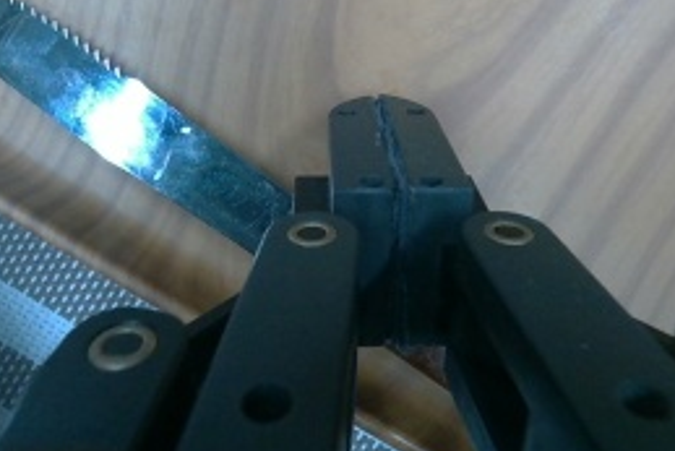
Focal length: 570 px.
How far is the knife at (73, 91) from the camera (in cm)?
10.8
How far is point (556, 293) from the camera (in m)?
0.063
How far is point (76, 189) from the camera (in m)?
0.109
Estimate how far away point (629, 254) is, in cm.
11.0
